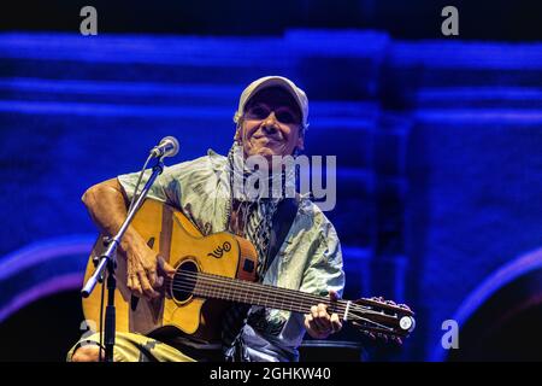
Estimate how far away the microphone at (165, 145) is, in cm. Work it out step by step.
Opposite edges: (151, 150), (179, 150)
Actual span parallel to the image plane ≈ 14.0 cm
Span in the image = 179 − 151 = 28 px
Focal length ≈ 1010 px
Distance from the camera = focal length × actual span / span in the image = 1010 × 14.0 / 28 = 505.0 cm
